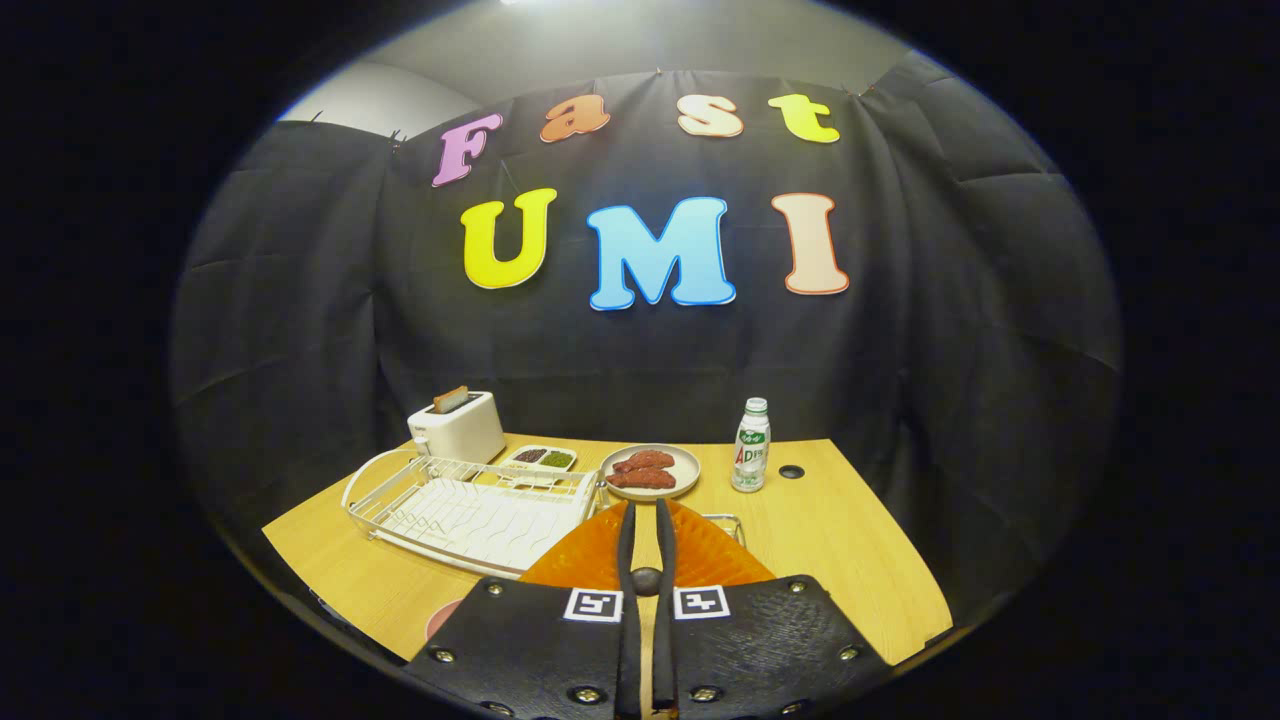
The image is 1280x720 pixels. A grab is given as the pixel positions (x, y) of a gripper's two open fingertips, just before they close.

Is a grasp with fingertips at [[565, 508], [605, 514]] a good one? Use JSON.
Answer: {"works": true}

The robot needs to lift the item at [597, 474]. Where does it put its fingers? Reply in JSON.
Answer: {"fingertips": [[570, 493], [609, 506]]}

